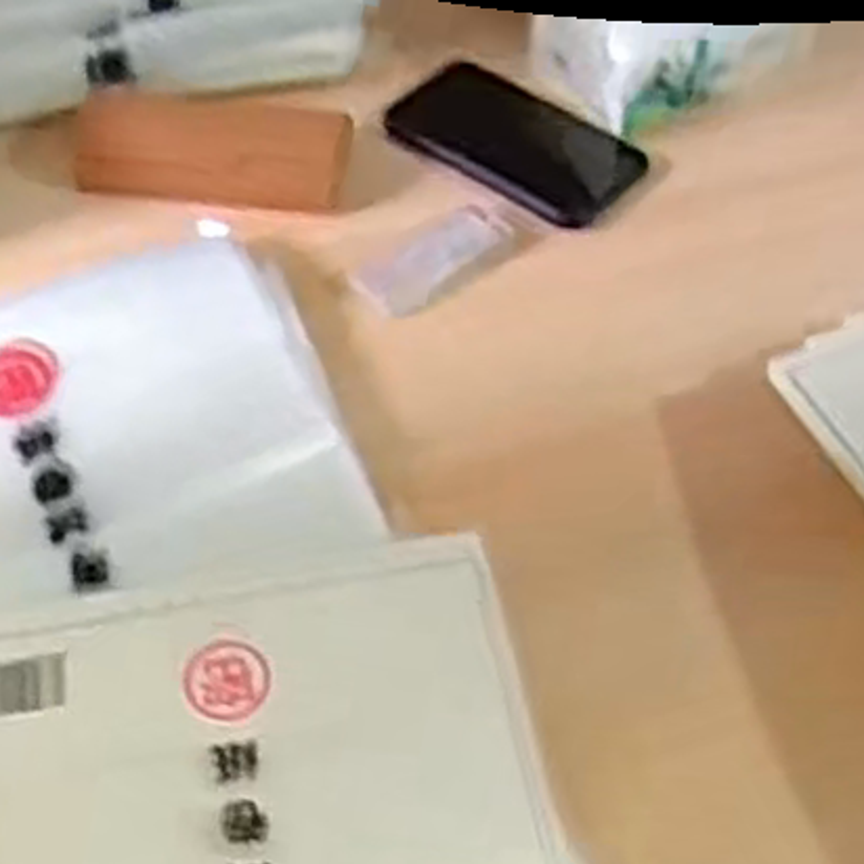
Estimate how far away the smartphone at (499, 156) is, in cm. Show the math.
Edges: (410, 89), (621, 200)
Real size across the line of sight ≈ 14.0 cm
Apparent size = √((621 − 410)² + (200 − 89)²) = 238 px
Focal length ≈ 1530 px
Distance = focal length × real size ÷ apparent size = 1530 × 14.0 ÷ 238 = 90.0 cm
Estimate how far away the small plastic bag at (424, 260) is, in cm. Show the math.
Edges: (368, 301), (511, 210)
Real size across the line of sight ≈ 9.2 cm
Apparent size = √((511 − 368)² + (301 − 210)²) = 169 px
Distance = focal length × real size ÷ apparent size = 1530 × 9.2 ÷ 169 = 83.3 cm
